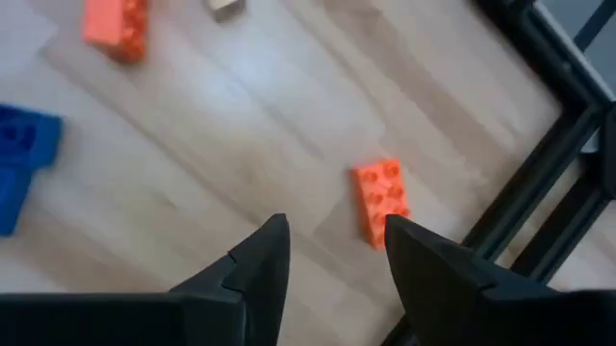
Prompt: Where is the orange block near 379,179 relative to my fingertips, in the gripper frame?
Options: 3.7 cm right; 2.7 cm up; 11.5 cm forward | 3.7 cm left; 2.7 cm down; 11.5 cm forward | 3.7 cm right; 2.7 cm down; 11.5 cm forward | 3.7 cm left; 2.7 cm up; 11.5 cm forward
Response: 3.7 cm right; 2.7 cm down; 11.5 cm forward

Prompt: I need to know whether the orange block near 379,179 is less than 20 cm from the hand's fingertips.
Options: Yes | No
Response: Yes

